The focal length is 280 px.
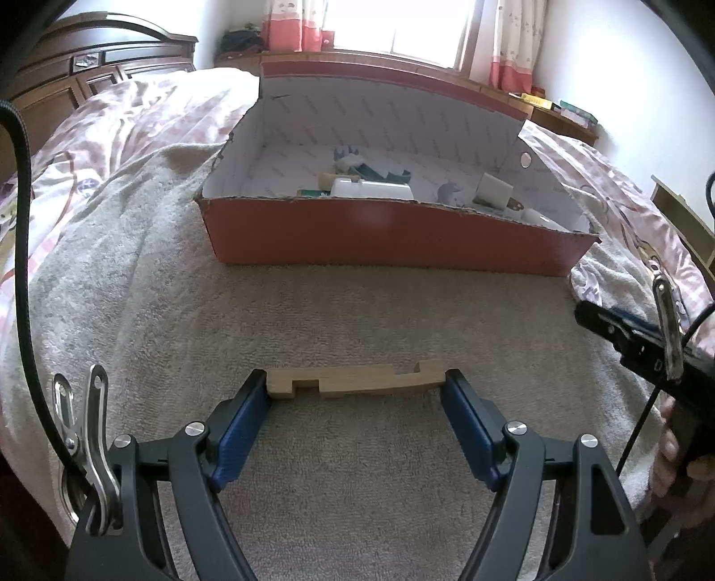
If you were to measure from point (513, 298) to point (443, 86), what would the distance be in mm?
205

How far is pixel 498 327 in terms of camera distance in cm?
15.1

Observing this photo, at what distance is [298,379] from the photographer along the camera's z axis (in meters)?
0.108

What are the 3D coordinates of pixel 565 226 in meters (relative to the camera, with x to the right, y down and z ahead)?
(0.187, -0.067, 0.189)

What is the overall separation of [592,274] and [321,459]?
28.9 cm

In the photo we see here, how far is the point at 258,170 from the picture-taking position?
206 millimetres

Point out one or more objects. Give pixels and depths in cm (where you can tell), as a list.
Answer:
- red cardboard box (393, 235): 13.9 cm
- pink patterned bedspread (112, 116)
- grey towel (349, 313): 14.3 cm
- wooden headboard (90, 67)

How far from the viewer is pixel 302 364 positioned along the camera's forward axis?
12.5cm

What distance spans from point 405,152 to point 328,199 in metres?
0.190

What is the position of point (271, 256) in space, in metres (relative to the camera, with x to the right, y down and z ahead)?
(-0.048, -0.025, 0.147)

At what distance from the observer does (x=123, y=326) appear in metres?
0.110

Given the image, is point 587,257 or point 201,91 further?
point 201,91

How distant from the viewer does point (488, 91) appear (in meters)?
1.745

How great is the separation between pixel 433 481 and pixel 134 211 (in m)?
0.272

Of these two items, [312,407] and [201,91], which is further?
[201,91]

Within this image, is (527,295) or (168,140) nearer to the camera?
(527,295)

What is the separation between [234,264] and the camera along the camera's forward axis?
14.9 cm

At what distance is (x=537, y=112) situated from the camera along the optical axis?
1.553 m
